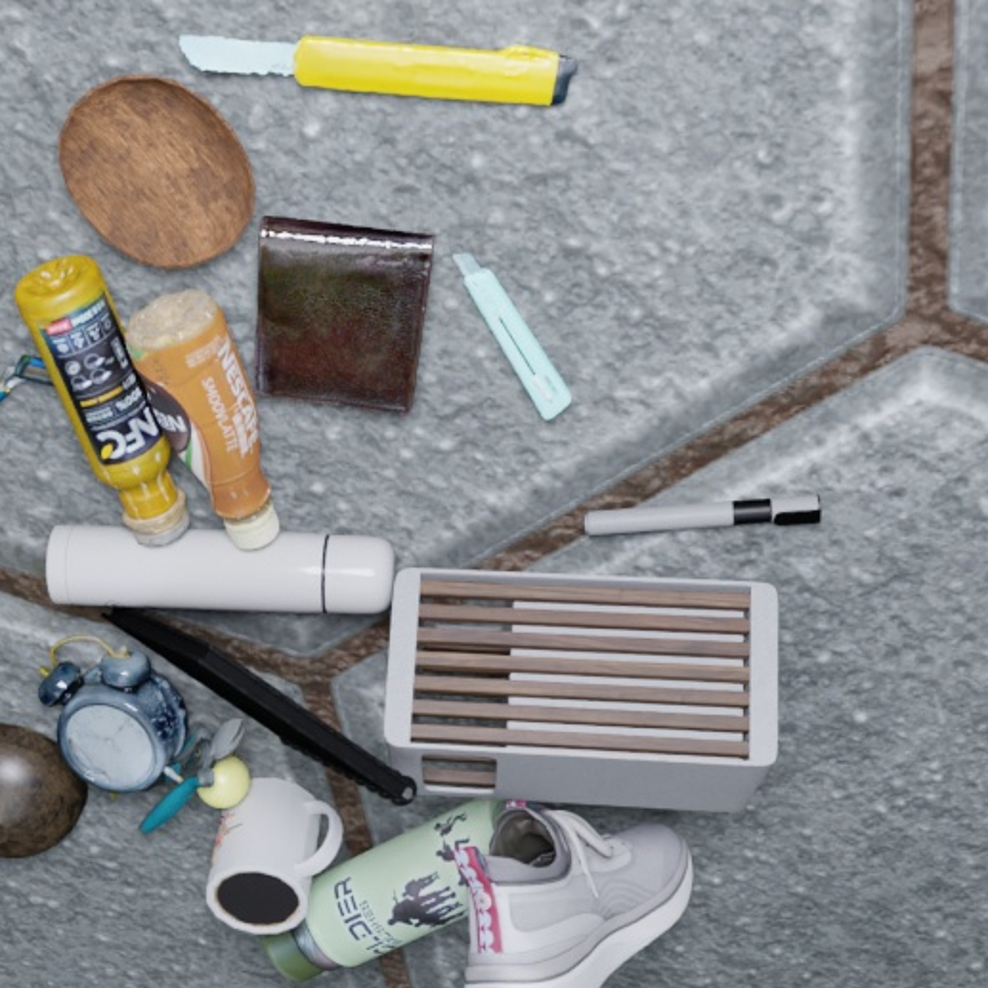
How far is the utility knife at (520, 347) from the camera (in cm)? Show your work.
Opposite edges: (463, 253), (560, 414)
Actual span parallel to the image plane ≈ 10.9 cm
Apparent span = √((560 − 463)² + (414 − 253)²) = 188 px
Focal length ≈ 1750 px
Depth = focal length × actual span / apparent span = 1750 × 10.9 / 188 = 101.5 cm
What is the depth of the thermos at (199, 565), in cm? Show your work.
Opposite edges: (45, 563), (395, 576)
Actual span parallel to the image plane ≈ 22.7 cm
Apparent span = √((395 − 45)² + (576 − 563)²) = 350 px
Depth = focal length × actual span / apparent span = 1750 × 22.7 / 350 = 113.5 cm
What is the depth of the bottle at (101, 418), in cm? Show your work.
Opposite edges: (48, 261), (161, 545)
Actual span parallel to the image plane ≈ 18.6 cm
Apparent span = √((161 − 48)² + (545 − 261)²) = 306 px
Depth = focal length × actual span / apparent span = 1750 × 18.6 / 306 = 106.4 cm
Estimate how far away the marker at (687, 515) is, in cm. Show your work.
Opposite edges: (583, 522), (820, 508)
Actual span parallel to the image plane ≈ 14.7 cm
Apparent span = √((820 − 583)² + (522 − 508)²) = 237 px
Depth = focal length × actual span / apparent span = 1750 × 14.7 / 237 = 108.5 cm
